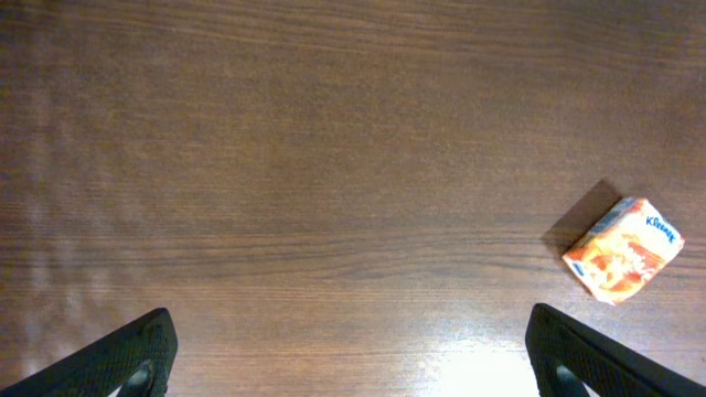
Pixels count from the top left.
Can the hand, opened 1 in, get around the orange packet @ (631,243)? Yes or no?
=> no
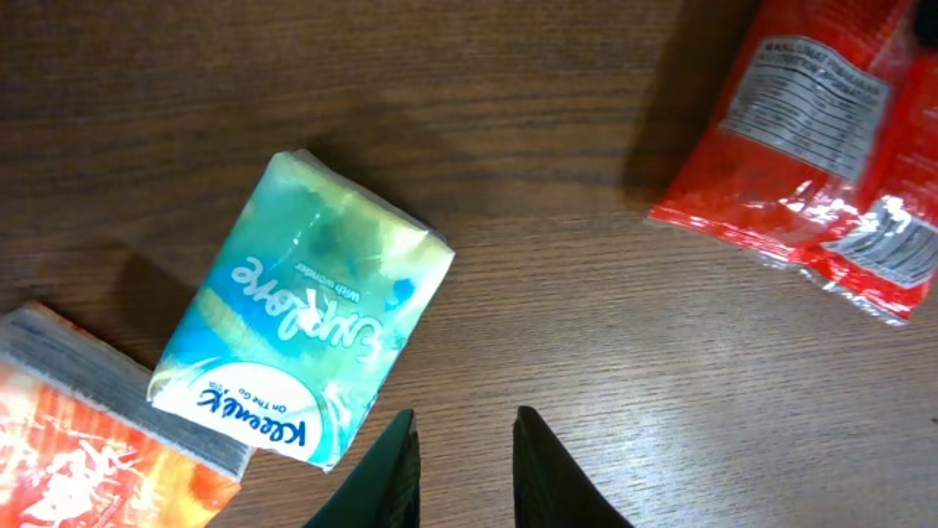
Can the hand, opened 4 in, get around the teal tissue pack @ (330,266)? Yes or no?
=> yes
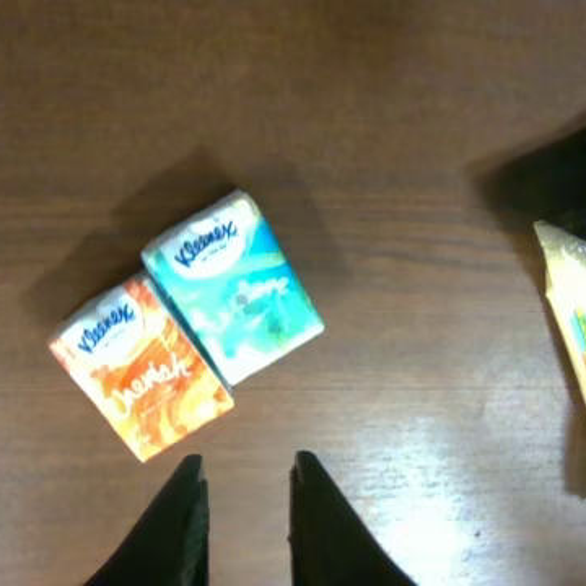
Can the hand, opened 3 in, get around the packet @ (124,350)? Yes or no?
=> yes
